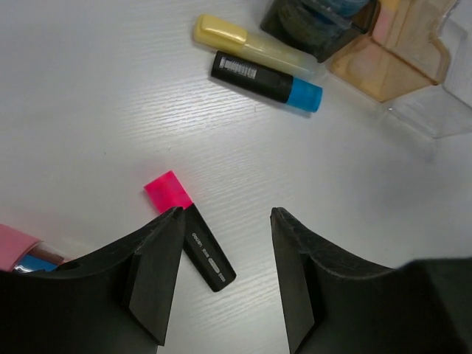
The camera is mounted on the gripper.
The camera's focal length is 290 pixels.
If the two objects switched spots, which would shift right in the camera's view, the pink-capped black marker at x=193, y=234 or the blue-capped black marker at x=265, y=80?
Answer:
The pink-capped black marker
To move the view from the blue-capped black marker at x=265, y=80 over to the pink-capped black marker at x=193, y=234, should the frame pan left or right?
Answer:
Left
